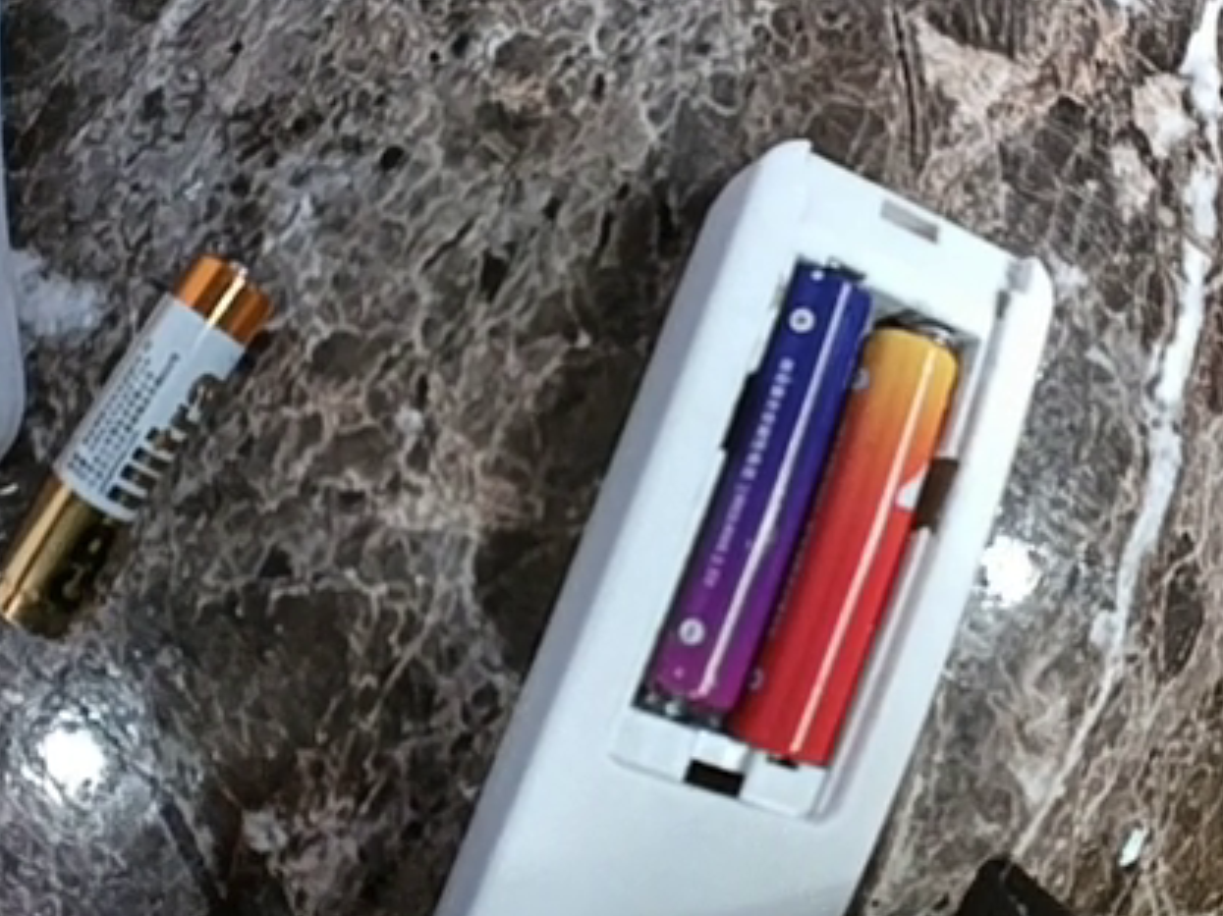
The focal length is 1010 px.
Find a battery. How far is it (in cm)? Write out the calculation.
Pixel: (814, 655)
Endpoints: (776, 756), (928, 326)
Size in pixels = √((928 − 776)² + (756 − 326)²) = 456 px
Physical size ≈ 4.4 cm
Depth = focal length × physical size ÷ size in pixels = 1010 × 4.4 ÷ 456 = 9.7 cm
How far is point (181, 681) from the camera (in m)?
0.099
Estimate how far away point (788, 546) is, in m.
0.092
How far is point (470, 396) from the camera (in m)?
0.107
